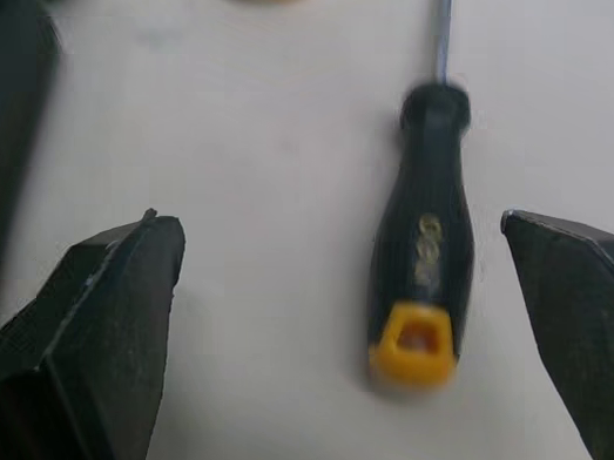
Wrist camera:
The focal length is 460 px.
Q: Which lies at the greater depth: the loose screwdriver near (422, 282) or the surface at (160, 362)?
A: loose screwdriver near (422, 282)
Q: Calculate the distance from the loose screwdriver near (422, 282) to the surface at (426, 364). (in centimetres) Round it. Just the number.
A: 2
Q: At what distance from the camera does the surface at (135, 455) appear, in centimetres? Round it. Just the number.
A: 7
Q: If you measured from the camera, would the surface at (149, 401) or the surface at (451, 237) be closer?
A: surface at (149, 401)
